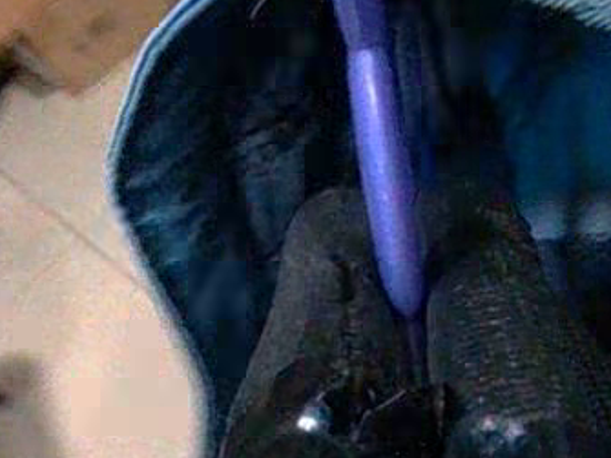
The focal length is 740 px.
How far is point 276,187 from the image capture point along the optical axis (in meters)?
0.140

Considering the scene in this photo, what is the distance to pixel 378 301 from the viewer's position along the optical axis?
0.225ft

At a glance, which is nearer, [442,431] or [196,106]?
[442,431]

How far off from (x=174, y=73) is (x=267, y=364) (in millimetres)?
65

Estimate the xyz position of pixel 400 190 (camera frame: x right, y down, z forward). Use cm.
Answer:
(0.9, -0.4, 6.9)

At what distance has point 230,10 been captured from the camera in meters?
0.109

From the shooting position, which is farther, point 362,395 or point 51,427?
point 51,427

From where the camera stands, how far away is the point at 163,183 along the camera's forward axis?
0.132 m

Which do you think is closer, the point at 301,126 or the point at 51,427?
the point at 301,126

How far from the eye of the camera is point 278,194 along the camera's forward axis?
5.56 inches

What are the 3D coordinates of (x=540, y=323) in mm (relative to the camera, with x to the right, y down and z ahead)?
(19, 8, 60)

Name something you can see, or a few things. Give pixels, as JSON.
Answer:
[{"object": "purple hanger", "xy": [363, 103]}]

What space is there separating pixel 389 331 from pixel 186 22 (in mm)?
60

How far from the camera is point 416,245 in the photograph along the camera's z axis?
7.0 cm

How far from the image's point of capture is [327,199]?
0.261 ft

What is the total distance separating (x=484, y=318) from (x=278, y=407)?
18 mm

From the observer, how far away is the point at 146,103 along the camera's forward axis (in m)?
0.117
